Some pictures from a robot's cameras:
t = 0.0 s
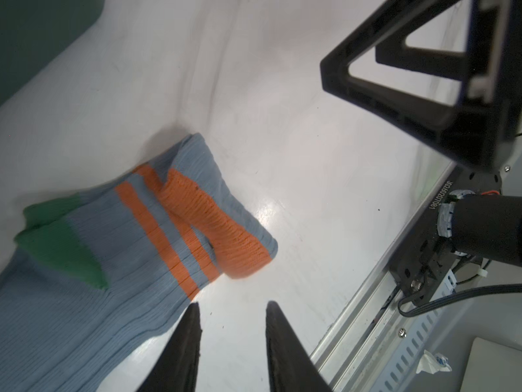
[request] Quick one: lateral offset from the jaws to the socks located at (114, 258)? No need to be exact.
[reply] Looks like 8 cm to the left.
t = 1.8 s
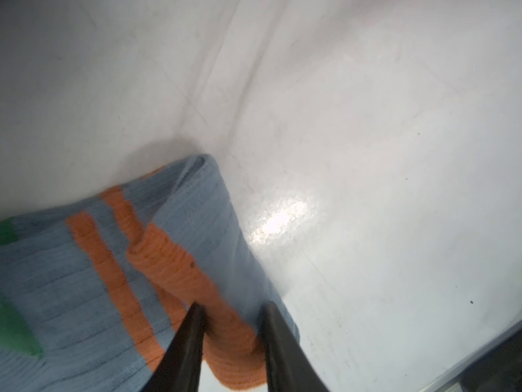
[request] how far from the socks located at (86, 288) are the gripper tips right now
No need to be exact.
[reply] That's about 6 cm.
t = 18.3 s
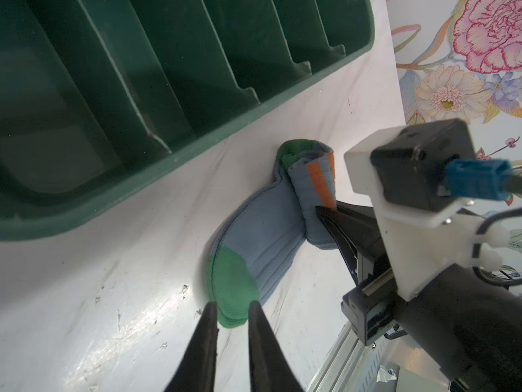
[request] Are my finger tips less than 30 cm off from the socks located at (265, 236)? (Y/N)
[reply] Y
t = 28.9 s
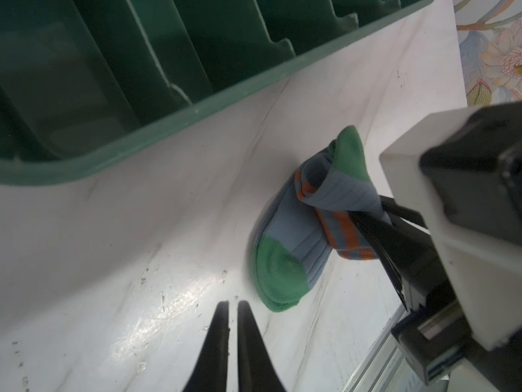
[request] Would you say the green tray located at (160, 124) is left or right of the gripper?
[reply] For the green tray located at (160, 124), it's left.
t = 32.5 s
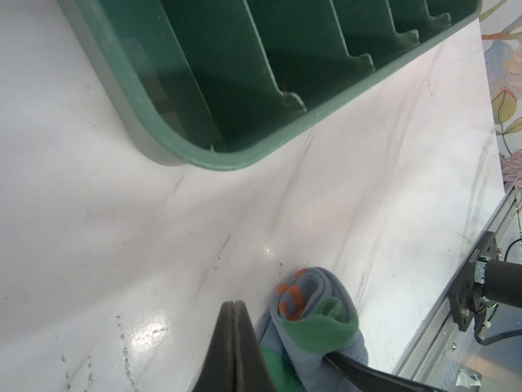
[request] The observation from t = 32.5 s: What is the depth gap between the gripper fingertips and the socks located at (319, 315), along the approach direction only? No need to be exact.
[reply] That'd be 4 cm.
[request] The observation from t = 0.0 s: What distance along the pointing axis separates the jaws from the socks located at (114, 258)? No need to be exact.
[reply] 5 cm ahead.
